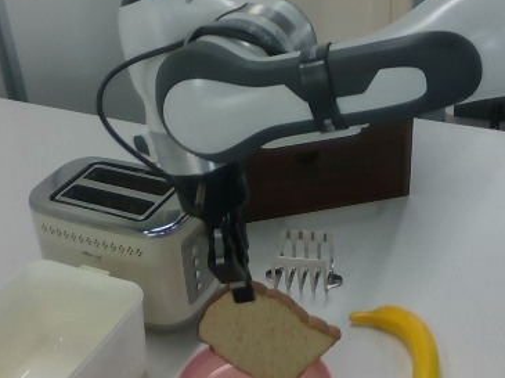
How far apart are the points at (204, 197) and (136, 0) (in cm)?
20.4
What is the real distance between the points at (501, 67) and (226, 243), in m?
0.350
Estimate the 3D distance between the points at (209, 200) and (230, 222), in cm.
4.7
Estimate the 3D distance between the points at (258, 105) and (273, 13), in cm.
12.0
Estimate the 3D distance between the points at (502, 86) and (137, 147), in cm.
40.1
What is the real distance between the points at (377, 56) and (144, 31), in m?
0.235
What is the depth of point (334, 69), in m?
0.617
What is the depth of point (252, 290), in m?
0.924
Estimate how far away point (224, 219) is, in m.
0.856
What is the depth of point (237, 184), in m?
0.841
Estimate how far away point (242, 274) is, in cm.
88.1
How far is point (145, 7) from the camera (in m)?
0.740
